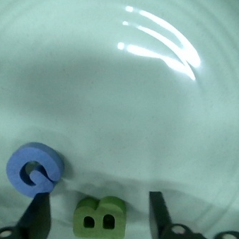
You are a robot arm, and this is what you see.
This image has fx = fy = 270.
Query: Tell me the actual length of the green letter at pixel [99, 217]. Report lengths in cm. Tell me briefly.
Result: Measured end to end, the green letter at pixel [99, 217] is approximately 3.0 centimetres.
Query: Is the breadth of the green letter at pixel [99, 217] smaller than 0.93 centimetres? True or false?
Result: False.
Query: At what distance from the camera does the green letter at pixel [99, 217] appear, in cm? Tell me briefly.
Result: The camera sees the green letter at pixel [99, 217] at a depth of 15.3 centimetres.
